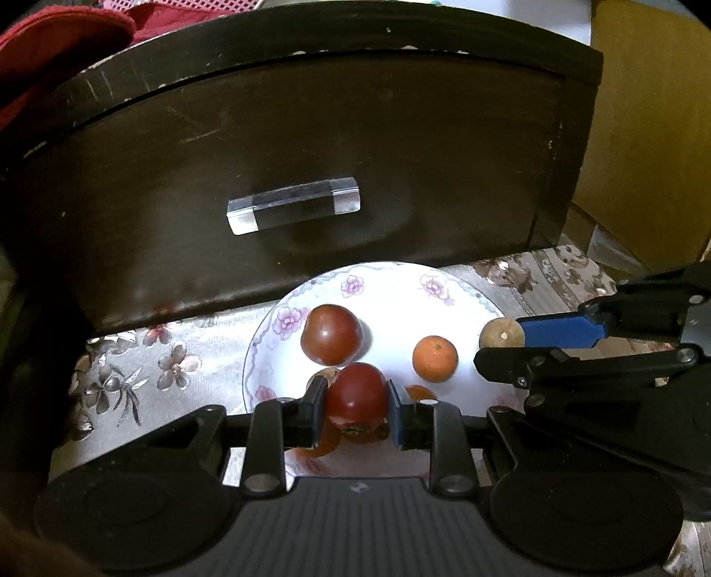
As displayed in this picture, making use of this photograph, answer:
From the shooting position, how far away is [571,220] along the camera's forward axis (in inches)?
29.72

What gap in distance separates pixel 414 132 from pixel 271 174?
10.2cm

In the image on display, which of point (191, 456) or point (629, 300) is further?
point (629, 300)

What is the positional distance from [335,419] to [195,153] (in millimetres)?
181

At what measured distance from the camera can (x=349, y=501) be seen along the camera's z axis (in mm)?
54

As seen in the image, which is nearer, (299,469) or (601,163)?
(299,469)

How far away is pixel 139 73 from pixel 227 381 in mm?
222

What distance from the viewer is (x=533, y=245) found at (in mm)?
306

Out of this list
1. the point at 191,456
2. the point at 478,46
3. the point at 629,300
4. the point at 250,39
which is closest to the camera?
the point at 191,456

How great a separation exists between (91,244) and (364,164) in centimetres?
22.1

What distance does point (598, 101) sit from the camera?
1.698 feet

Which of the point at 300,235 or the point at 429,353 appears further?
the point at 300,235

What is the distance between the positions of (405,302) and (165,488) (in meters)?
0.22

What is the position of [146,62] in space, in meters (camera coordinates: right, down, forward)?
(-0.123, -0.144, 0.122)

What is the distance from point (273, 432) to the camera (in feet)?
0.27

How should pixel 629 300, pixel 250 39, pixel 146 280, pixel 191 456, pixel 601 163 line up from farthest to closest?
pixel 601 163, pixel 146 280, pixel 250 39, pixel 629 300, pixel 191 456

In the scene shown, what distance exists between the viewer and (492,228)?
0.918 feet

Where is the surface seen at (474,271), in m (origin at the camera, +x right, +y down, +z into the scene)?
(0.107, -0.033, 0.288)

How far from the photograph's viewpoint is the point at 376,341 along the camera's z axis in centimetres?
24.3

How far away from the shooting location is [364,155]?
210 mm

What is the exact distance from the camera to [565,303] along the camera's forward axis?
0.26m

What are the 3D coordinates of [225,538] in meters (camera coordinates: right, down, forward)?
(-0.022, 0.039, 0.042)

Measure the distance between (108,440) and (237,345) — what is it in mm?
139
